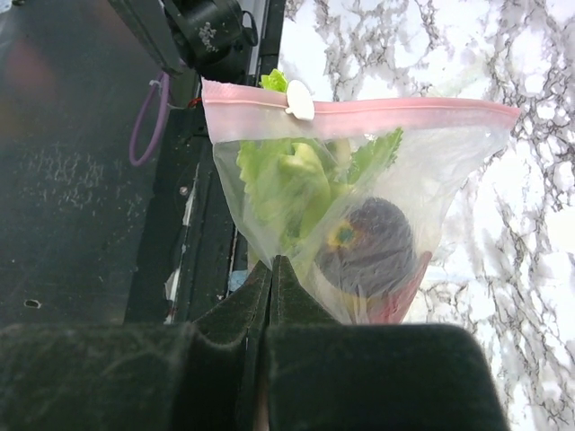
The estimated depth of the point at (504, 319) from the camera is 37 centimeters.
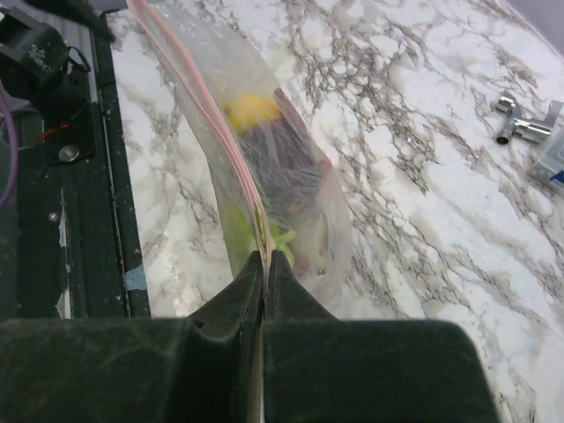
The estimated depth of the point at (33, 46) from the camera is 43 centimeters.
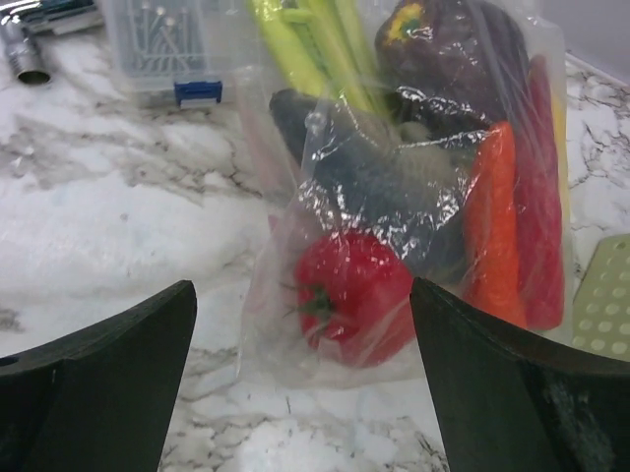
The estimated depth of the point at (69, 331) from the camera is 22 centimeters.
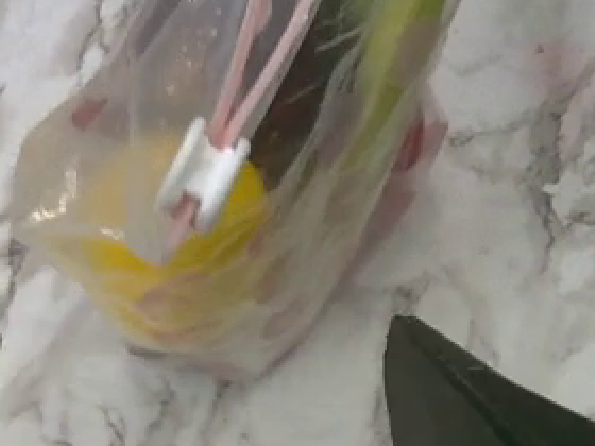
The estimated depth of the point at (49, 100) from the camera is 47 centimeters.
